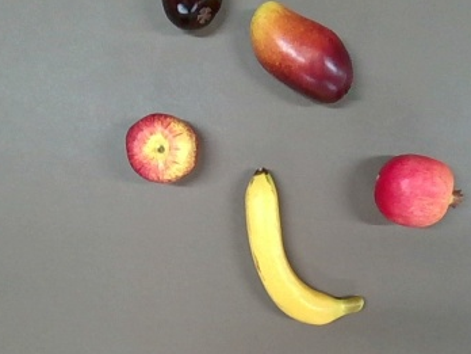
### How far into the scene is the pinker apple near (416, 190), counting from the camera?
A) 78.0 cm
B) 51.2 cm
B

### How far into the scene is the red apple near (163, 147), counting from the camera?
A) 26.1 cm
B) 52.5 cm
B

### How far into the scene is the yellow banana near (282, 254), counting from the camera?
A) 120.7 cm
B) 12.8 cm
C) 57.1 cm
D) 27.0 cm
C

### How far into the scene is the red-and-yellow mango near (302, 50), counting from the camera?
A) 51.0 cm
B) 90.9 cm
A

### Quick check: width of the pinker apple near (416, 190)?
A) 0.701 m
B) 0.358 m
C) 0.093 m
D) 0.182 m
C

